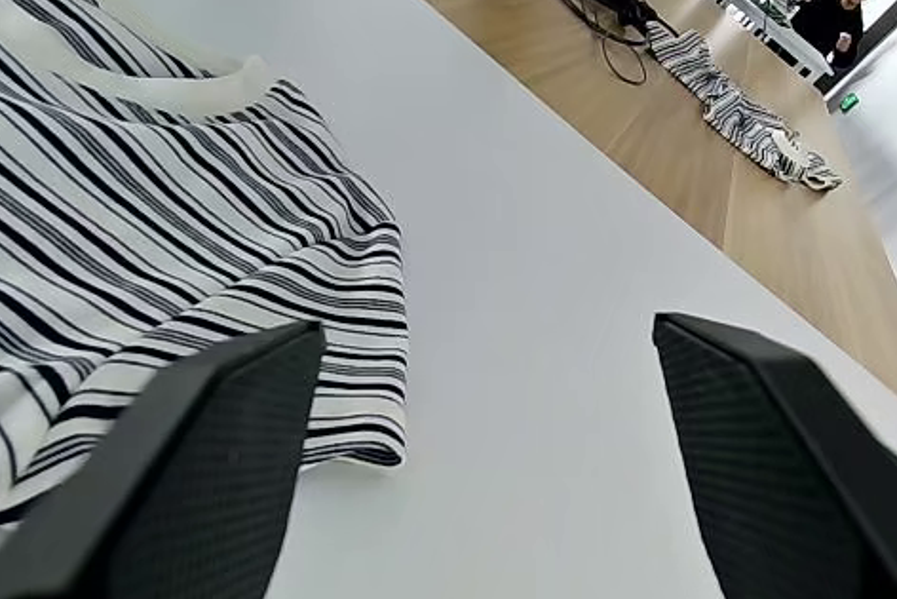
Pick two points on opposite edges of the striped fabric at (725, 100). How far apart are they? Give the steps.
Physical size ≈ 32.8 cm
Endpoints: (649, 25), (815, 189)
Size in pixels = √((815 − 649)² + (189 − 25)²) = 233 px
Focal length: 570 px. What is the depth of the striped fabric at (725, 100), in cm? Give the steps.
Depth = focal length × physical size ÷ size in pixels = 570 × 32.8 ÷ 233 = 80.2 cm
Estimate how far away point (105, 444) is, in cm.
6.1
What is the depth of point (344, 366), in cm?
20.1
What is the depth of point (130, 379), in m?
0.153
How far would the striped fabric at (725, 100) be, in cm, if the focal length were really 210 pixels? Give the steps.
Depth = focal length × physical size ÷ size in pixels = 210 × 32.8 ÷ 233 = 29.6 cm
